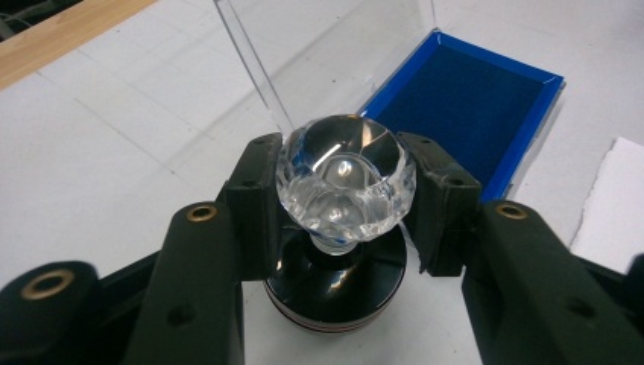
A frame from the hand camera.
### distance camera the spot at pixel <432, 58>
I need it in centimetres. Roughly is fine.
roughly 20 cm

### From the camera, how far is the spot at pixel <571, 152>, in centimetres? Roughly is fine.
roughly 18 cm

### Guess how far the spot at pixel <101, 25> is from the lens. I need it in centimetres. Roughly is fine.
roughly 29 cm

### Which sits closer to the camera, the spot at pixel <102, 332> or the spot at pixel <263, 238>, in this frame?
the spot at pixel <102, 332>

### Tell me the distance from the viewpoint to the spot at pixel <482, 172>. I need it in centimetres. Roughly is fine.
roughly 16 cm

### Can you tell how far the spot at pixel <505, 31> is from the camera, in centimetres? Roughly is fine.
roughly 24 cm

